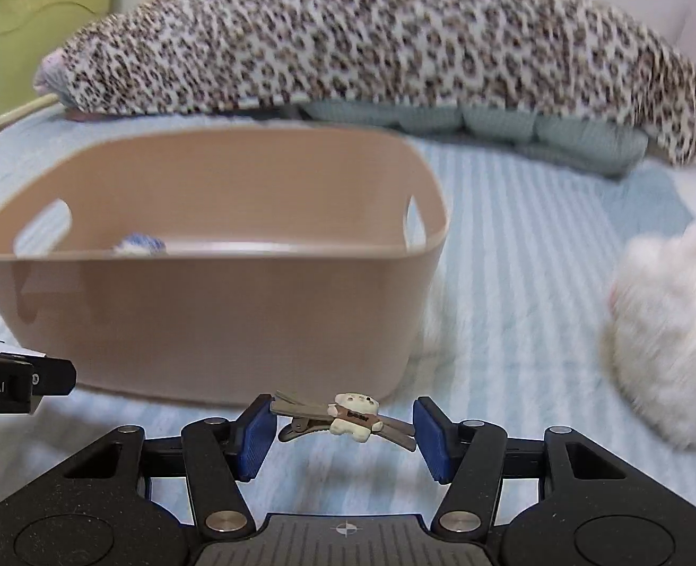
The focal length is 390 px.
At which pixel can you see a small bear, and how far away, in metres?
(348, 414), 0.126 metres

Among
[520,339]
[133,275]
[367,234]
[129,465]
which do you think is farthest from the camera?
[367,234]

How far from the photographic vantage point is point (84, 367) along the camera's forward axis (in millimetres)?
197

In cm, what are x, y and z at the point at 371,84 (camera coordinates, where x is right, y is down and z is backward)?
(3.9, -33.9, -61.7)

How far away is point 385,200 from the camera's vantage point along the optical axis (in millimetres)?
317

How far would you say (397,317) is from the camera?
0.180 metres

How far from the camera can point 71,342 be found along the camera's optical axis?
0.182 m

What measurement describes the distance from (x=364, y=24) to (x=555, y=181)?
402 millimetres

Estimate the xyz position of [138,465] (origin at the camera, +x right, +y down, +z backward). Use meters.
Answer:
(-0.044, 0.038, -0.069)

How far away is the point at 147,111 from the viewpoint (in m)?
0.718

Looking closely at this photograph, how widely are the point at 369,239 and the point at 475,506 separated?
0.972 feet

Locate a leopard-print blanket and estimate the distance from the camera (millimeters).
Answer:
(375, 37), 567 millimeters

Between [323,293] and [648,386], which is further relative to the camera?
[648,386]

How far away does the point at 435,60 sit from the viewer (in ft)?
1.878

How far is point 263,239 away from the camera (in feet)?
1.168

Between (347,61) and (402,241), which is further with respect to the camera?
(347,61)

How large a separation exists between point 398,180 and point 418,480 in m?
0.211

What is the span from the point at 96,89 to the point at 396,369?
0.907 m

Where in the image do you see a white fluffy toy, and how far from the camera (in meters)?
(688, 324), 0.181 meters

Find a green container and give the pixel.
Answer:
(3, 37)

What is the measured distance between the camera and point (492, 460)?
74 mm
